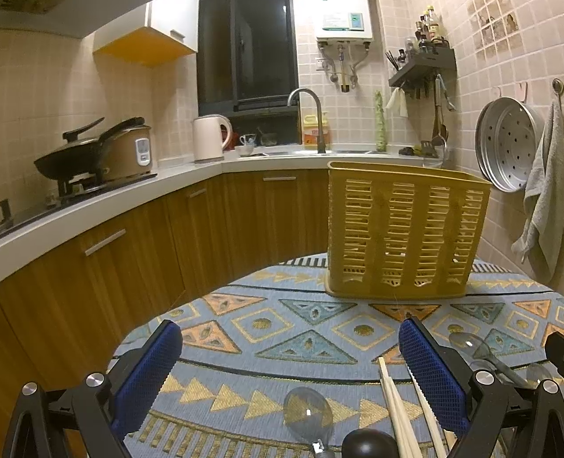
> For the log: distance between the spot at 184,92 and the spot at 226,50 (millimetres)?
~449 millimetres
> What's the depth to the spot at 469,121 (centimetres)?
Estimated at 78.9 centimetres.
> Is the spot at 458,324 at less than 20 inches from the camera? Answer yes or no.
Yes
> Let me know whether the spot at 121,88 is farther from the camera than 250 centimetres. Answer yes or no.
No
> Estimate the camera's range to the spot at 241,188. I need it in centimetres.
That's 121.6 centimetres.
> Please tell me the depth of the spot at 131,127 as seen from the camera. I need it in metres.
Maybe 0.645 metres.
